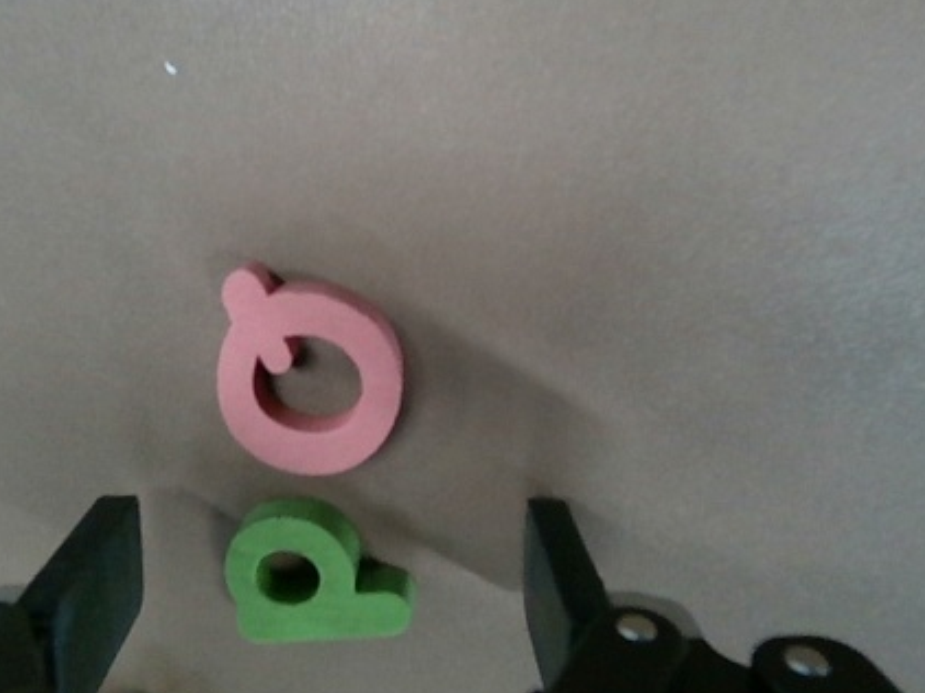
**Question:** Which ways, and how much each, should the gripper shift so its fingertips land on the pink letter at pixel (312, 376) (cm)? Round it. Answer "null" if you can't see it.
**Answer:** The fingertips need to go 0 centimetres to the left, 4 centimetres up and 1 centimetre back.

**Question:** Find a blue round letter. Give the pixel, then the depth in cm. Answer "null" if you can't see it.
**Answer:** null

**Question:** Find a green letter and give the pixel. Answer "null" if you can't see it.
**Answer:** (312, 573)

